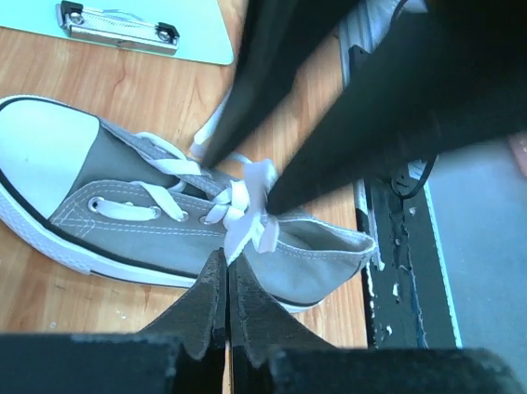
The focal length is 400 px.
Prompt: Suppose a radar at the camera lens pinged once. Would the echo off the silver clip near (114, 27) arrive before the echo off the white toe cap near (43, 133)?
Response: No

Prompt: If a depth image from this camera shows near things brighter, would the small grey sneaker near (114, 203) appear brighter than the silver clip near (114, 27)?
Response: Yes

